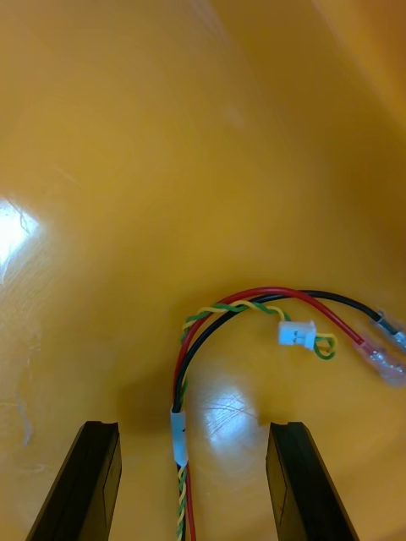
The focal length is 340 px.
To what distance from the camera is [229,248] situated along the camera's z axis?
3.50 inches

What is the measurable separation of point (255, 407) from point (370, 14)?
106 mm

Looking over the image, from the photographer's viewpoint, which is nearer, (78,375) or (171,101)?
(171,101)

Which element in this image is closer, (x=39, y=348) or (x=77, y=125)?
(x=77, y=125)

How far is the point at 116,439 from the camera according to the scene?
97 millimetres

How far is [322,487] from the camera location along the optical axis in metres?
0.077

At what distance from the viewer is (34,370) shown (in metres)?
0.105

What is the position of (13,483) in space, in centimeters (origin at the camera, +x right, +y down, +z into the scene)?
(-6.8, 8.0, 12.4)

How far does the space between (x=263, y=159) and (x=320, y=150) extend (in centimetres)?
1.4

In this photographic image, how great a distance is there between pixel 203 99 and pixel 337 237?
48 mm

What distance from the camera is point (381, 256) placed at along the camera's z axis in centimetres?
8.9

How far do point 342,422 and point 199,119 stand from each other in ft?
0.338

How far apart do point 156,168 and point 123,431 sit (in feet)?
0.285

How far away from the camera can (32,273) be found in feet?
0.303

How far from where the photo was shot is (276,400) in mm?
106

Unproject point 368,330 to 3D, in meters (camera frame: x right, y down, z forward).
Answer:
(0.050, 0.018, 0.096)

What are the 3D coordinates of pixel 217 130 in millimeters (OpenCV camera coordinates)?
(5, -33, 79)

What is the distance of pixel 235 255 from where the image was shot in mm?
90

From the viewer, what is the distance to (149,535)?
13.4 cm

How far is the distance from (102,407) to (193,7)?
0.112m
